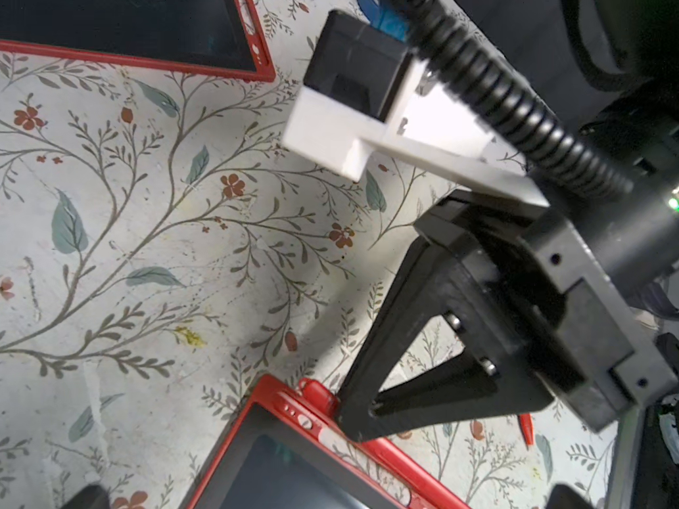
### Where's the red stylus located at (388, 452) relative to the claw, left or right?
right

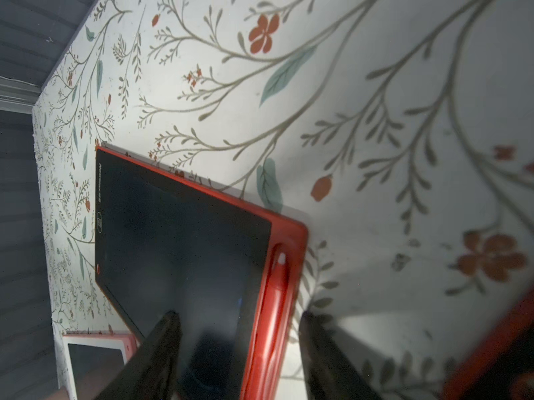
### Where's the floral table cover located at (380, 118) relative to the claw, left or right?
right

